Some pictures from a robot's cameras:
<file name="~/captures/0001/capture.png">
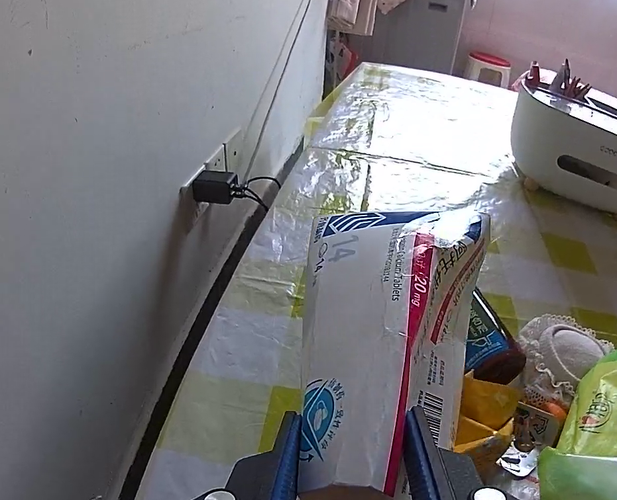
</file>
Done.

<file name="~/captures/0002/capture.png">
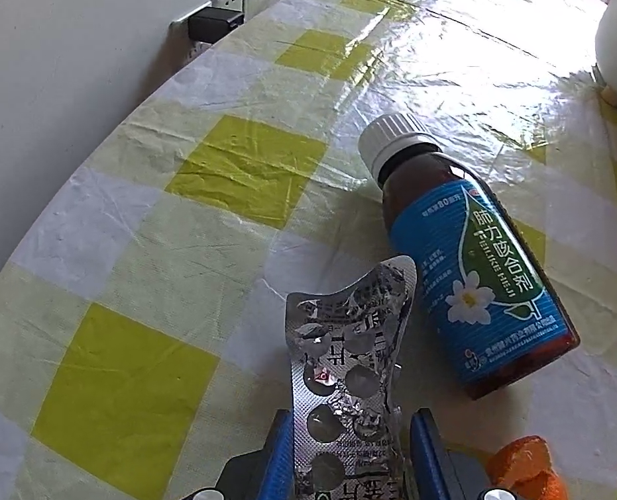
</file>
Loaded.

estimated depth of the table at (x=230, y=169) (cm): 17.8
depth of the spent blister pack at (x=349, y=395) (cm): 11.8
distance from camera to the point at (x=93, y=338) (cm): 13.2
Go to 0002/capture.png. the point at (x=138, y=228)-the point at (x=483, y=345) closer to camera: point at (x=483, y=345)
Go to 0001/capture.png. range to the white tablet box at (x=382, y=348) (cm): 11.6
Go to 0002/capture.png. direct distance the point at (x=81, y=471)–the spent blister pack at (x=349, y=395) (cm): 9.6
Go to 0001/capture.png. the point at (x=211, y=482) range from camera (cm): 18.7
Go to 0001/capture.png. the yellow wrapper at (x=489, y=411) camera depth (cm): 14.9
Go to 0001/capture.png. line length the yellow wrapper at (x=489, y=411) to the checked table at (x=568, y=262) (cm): 27.0
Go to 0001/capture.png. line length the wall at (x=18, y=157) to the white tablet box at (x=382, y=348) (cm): 35.7
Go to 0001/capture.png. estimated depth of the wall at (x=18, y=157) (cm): 29.4
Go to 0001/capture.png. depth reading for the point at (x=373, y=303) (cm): 12.8
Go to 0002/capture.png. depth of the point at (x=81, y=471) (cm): 10.7
